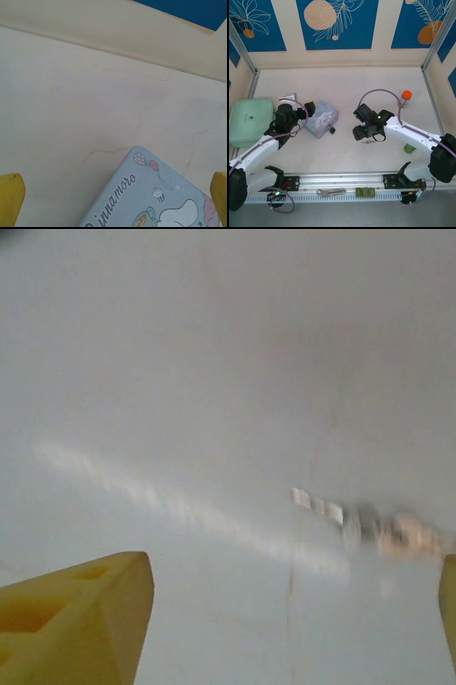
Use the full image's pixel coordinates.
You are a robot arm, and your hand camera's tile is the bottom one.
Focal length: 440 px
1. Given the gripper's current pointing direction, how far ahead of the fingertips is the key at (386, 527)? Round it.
Roughly 8 cm.
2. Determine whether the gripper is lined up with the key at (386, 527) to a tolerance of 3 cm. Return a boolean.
False
